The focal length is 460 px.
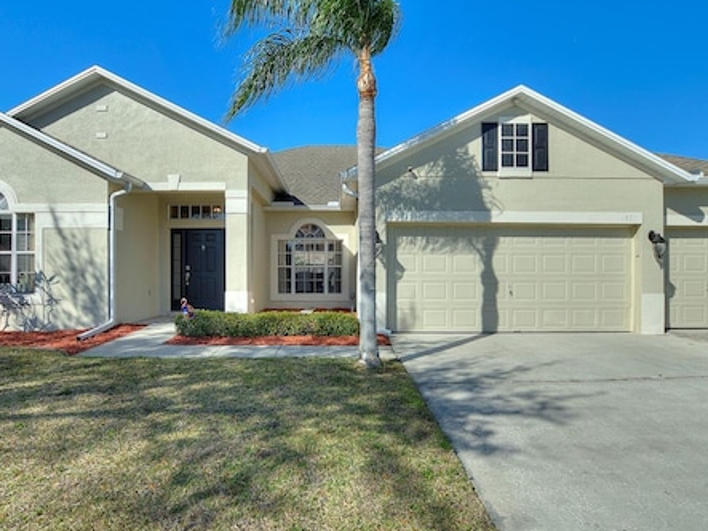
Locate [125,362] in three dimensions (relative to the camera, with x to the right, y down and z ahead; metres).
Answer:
(-3.60, 1.52, 7.07)

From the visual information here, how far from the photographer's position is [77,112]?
36.2 ft

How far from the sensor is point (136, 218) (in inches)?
447

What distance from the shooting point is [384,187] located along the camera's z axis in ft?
33.9

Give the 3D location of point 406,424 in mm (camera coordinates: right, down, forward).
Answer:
(532, 1630, 4751)

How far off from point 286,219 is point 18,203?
682 cm

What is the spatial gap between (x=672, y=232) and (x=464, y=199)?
5245 millimetres

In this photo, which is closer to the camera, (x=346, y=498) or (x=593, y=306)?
(x=346, y=498)

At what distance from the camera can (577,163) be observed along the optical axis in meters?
10.8

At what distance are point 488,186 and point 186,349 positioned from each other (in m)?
7.30

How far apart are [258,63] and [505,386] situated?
6442mm

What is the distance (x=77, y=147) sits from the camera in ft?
36.0

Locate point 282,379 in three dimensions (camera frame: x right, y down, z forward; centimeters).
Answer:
(-99, 156, 625)

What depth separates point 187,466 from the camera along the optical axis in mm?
3635

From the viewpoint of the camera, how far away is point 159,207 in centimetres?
1250

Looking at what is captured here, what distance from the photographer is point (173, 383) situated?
5.99 meters

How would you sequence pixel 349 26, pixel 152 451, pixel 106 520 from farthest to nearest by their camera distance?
pixel 349 26
pixel 152 451
pixel 106 520

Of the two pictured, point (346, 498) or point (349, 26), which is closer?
point (346, 498)

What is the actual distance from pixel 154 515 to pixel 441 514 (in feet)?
6.29

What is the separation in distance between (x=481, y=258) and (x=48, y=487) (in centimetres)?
925

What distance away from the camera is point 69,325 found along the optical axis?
9.79m

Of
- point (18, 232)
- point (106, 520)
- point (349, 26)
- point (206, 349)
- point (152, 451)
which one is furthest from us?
point (18, 232)

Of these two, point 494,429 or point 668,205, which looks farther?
point 668,205
